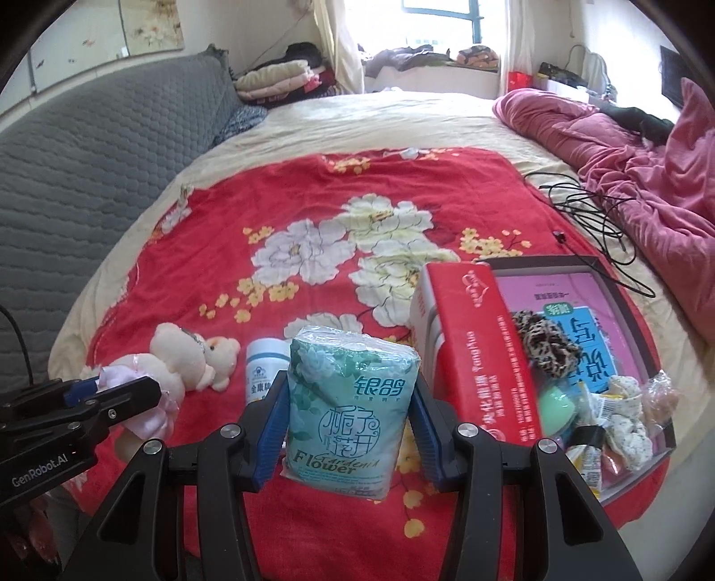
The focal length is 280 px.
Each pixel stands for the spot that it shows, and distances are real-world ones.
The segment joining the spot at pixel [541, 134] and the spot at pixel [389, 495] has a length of 1034 mm.
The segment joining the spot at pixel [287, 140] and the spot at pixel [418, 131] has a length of 433 mm.
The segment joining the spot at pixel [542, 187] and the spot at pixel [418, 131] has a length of 440 mm.
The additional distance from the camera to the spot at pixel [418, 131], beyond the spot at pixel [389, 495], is 538 mm.
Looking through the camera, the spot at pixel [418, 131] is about 734 mm away.
